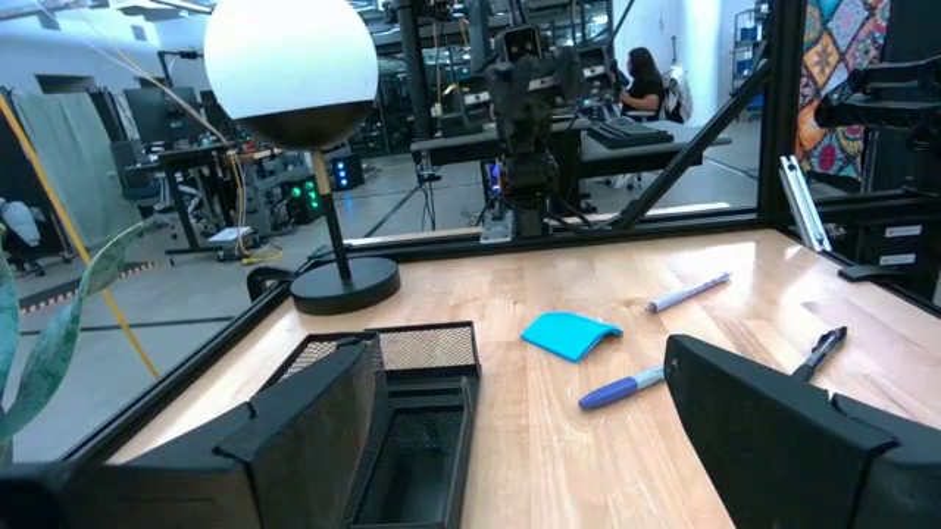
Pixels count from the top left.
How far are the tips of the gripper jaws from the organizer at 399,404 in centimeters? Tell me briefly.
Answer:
31.7 cm, roughly.
